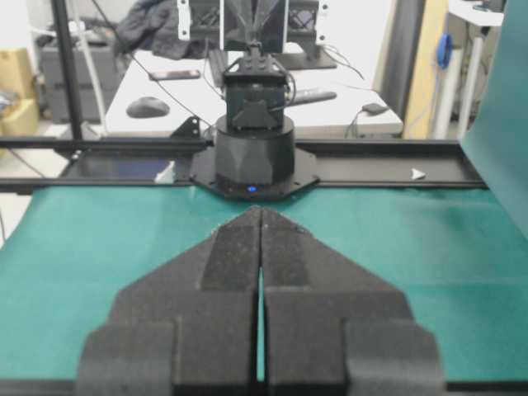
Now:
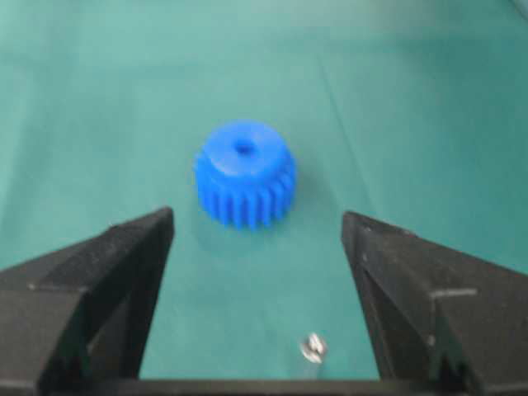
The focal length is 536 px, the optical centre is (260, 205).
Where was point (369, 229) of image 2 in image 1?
on the gripper
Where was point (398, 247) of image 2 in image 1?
on the gripper
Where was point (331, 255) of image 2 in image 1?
out of view
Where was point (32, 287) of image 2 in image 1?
on the gripper
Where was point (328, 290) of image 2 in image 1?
out of view
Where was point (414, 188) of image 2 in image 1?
out of view
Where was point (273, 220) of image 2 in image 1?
out of view
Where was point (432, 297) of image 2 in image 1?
on the gripper
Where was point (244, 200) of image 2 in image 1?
out of view
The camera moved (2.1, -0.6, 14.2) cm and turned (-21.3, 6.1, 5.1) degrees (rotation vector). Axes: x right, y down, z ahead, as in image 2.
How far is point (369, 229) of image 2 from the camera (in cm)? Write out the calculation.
In image 1: it moves with the camera, so can't triangulate
Estimated depth ~ 13.3 cm
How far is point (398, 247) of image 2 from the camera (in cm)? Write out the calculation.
In image 1: it moves with the camera, so can't triangulate
Estimated depth ~ 11.7 cm
